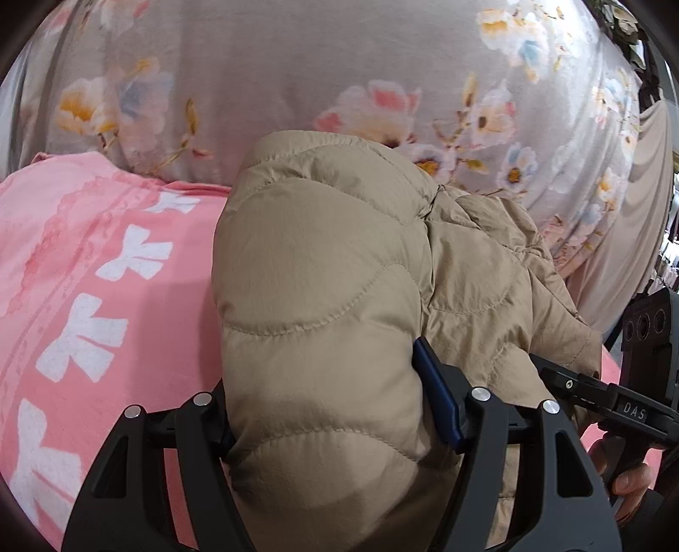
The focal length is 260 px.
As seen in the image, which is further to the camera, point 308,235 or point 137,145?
point 137,145

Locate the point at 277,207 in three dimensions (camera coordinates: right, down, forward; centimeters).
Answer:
(-2.9, -3.1, 11.7)

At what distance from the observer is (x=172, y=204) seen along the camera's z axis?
37.1 centimetres

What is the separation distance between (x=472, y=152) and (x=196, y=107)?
590 millimetres

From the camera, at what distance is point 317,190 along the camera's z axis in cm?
12.5

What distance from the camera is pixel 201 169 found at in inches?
16.78

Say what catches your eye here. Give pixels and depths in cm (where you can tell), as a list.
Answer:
- pink bedsheet [85,263]
- floral duvet [263,77]: 31.2 cm
- beige quilted jacket [340,272]: 9.0 cm

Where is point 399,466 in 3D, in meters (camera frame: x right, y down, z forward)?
(0.018, 0.056, 0.061)

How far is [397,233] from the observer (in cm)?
11.5

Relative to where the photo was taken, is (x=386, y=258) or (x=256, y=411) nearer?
(x=256, y=411)

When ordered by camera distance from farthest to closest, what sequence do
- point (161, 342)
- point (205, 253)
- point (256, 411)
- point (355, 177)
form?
point (205, 253)
point (161, 342)
point (355, 177)
point (256, 411)

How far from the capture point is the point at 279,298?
0.278 ft

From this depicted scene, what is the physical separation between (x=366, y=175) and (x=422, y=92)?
14.83 inches

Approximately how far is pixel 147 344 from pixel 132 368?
0.032m

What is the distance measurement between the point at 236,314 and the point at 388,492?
7.7 cm

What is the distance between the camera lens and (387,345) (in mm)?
81

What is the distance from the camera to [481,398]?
0.230ft

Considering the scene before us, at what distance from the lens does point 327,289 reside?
0.282 ft
